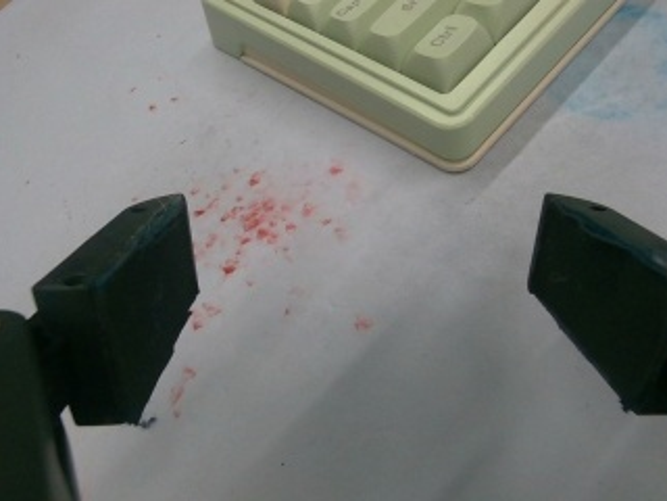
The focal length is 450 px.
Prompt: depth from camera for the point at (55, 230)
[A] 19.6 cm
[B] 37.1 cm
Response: [A]

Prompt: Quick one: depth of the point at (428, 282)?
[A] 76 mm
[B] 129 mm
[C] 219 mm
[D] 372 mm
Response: [B]

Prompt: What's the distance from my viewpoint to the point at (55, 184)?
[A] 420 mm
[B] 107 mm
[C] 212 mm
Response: [C]

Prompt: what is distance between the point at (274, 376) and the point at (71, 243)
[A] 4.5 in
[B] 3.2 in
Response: [A]

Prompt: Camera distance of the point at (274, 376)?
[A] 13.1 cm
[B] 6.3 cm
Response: [A]

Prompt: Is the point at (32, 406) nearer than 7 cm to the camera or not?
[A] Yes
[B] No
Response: [A]

